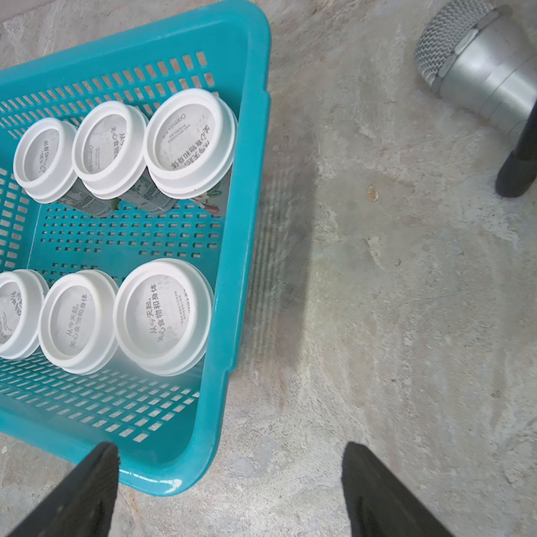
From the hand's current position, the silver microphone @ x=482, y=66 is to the right.
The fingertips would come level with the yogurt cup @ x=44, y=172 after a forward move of 225 mm.
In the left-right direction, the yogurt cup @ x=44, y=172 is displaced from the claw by 173 mm to the left.
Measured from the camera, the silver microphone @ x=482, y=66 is 186 mm away.
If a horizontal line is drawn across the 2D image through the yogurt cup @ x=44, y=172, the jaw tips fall below it.
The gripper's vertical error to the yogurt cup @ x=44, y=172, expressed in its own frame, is 49 mm up.
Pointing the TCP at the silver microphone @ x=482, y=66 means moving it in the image up.
